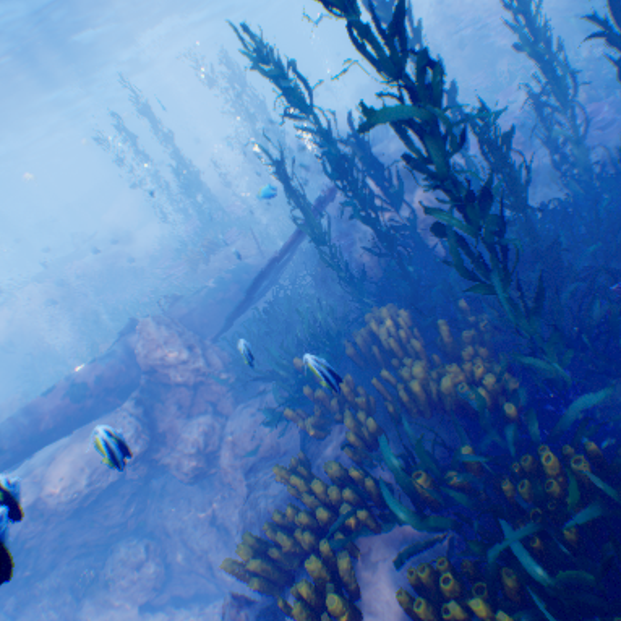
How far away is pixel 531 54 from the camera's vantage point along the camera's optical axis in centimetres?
847

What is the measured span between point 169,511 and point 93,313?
55.5ft

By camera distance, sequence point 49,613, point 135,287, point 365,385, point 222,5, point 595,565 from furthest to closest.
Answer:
1. point 222,5
2. point 135,287
3. point 49,613
4. point 365,385
5. point 595,565

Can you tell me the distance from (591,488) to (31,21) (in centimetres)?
2660

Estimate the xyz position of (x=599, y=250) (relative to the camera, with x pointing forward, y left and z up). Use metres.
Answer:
(7.76, -4.38, 0.92)

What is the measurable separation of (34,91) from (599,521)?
123 ft

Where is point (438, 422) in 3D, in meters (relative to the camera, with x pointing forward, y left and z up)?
(5.96, -1.46, -1.25)

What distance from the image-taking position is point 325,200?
11155mm

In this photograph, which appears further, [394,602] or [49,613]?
[49,613]

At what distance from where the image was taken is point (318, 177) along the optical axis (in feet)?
79.9

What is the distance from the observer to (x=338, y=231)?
15.4 m

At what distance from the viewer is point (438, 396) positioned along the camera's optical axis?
644cm

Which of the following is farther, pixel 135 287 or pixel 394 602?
pixel 135 287

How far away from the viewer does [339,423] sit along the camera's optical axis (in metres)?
7.63

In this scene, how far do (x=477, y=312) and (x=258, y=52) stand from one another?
16.5ft

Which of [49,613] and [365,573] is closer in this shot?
[365,573]

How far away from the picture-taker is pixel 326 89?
34.8 metres

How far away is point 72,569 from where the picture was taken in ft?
44.4

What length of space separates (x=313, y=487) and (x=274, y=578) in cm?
116

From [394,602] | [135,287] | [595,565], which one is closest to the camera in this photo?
[595,565]

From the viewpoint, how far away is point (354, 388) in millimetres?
7953

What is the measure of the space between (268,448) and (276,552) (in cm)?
368

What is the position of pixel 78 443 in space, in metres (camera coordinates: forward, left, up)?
(12.26, 5.34, -3.03)
